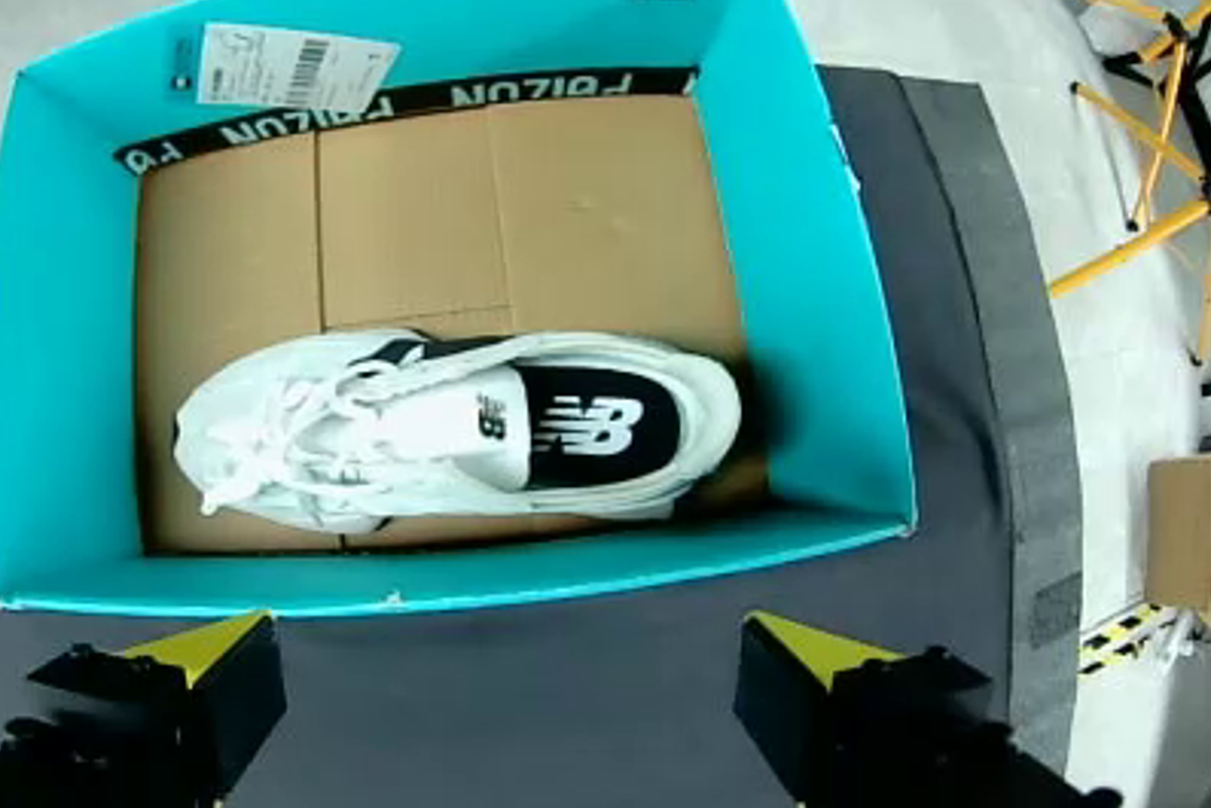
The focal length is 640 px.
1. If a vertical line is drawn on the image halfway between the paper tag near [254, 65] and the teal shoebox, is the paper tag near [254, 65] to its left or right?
left
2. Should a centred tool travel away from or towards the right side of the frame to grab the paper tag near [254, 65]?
away from
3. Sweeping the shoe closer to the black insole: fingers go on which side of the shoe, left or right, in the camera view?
left
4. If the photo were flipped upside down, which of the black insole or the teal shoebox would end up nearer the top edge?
the black insole
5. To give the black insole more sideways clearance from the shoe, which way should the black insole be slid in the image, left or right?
right
